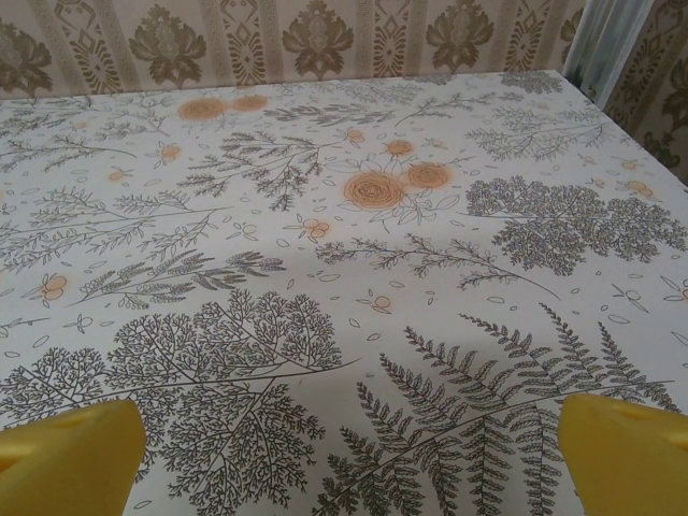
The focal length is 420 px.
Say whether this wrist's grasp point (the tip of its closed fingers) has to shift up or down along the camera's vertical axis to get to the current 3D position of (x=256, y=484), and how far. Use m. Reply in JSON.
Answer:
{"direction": "down", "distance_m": 0.050}

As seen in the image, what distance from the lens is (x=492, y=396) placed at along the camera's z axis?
0.595 ft

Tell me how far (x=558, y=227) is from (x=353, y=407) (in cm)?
17.0

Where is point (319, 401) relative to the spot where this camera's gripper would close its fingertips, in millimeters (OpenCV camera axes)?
(-13, 26, 87)

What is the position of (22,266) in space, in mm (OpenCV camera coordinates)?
(-183, 5, 234)

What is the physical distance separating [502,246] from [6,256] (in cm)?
28.7

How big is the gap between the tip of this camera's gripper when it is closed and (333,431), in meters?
0.085

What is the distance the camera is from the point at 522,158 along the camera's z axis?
0.307 m

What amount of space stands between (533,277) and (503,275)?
0.64 inches

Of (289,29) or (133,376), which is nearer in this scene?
(133,376)

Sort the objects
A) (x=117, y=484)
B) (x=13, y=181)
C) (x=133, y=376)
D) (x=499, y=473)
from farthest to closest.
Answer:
1. (x=13, y=181)
2. (x=133, y=376)
3. (x=499, y=473)
4. (x=117, y=484)

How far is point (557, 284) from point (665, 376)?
62mm

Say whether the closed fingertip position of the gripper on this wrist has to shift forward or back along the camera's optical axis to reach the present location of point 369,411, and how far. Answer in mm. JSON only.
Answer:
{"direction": "forward", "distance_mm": 84}

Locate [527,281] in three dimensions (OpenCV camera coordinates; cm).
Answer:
(9.7, 1.3, 22.6)

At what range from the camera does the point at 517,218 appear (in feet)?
0.857

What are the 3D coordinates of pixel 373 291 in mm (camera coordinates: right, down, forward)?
(14, 18, 221)

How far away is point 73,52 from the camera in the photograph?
387 mm

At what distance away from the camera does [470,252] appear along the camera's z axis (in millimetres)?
241

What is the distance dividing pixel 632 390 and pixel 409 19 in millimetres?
369

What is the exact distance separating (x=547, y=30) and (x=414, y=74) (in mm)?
141

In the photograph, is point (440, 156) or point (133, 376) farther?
point (440, 156)

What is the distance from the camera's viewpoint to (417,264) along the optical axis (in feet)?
0.769

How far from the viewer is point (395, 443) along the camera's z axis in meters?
0.168

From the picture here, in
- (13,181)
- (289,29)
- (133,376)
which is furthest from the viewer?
(289,29)

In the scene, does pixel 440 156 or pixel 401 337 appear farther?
pixel 440 156

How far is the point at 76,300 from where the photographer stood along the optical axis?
21.7cm

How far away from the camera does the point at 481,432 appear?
17.0cm
